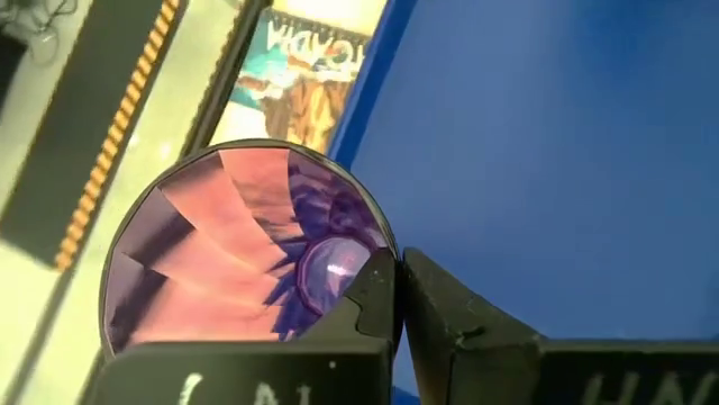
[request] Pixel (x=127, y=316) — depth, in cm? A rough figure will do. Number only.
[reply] 12
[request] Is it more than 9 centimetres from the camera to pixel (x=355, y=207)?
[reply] yes
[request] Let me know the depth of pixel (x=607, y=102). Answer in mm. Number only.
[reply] 309
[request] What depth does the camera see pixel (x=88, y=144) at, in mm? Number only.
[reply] 1670
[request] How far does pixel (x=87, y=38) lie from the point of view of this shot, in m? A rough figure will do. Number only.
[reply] 1.81
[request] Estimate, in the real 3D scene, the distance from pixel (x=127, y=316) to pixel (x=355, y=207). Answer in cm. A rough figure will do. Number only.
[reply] 9
